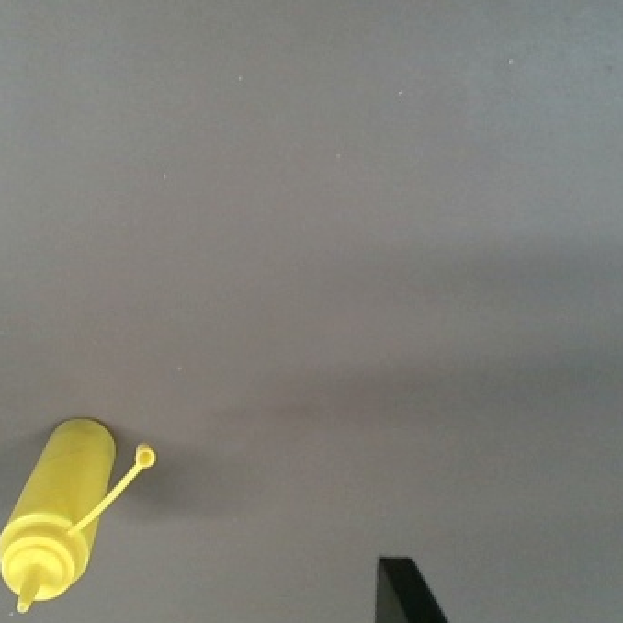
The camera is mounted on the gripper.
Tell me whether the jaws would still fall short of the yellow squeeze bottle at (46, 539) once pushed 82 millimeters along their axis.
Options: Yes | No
Yes
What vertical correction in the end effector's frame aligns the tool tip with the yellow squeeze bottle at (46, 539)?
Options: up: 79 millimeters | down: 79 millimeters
down: 79 millimeters
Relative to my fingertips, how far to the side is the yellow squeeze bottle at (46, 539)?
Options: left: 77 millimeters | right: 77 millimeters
left: 77 millimeters
